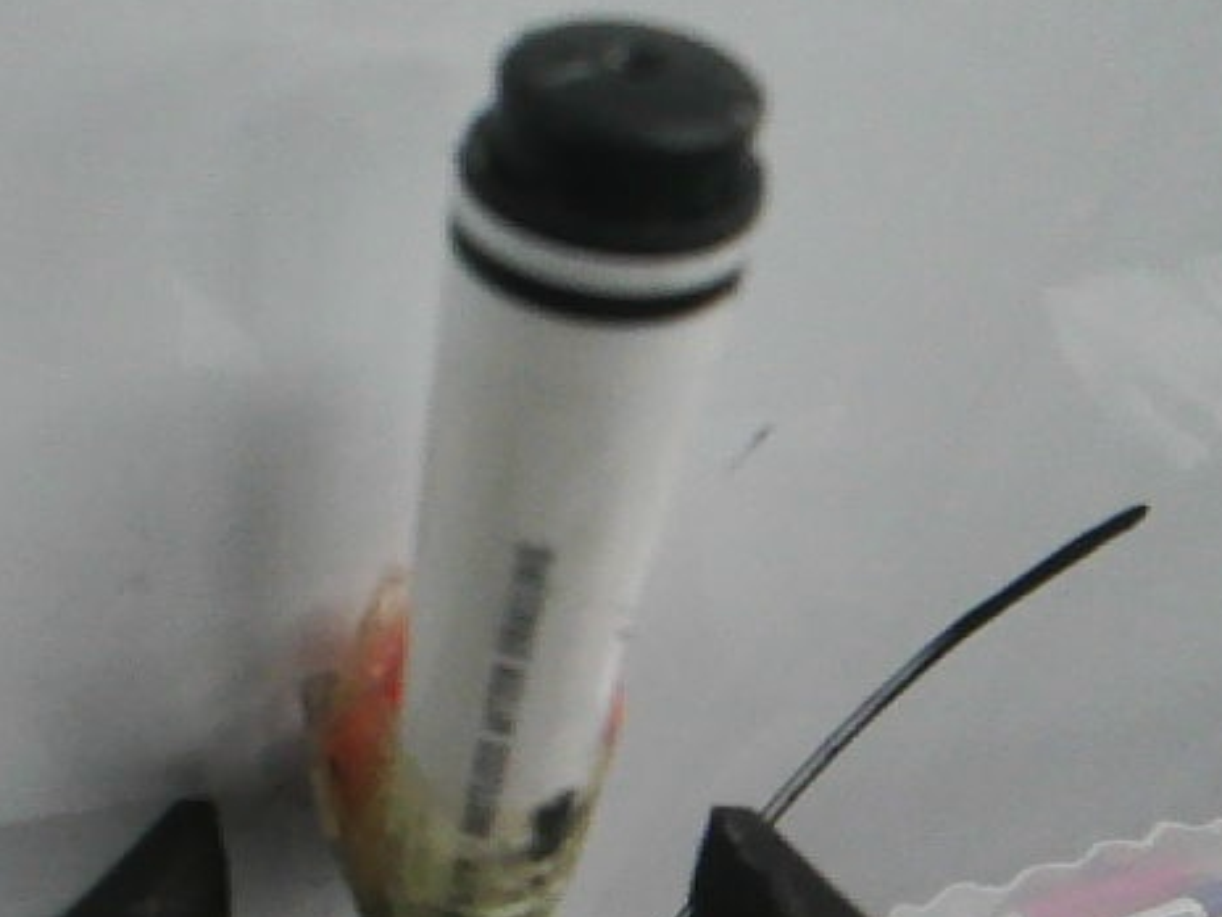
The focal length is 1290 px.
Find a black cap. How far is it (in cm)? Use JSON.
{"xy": [614, 133], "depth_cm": 6.2}
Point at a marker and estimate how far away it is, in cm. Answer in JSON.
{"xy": [609, 185], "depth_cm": 6.2}
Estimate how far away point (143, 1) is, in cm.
6.9
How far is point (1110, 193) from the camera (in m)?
0.108
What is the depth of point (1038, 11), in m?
0.092
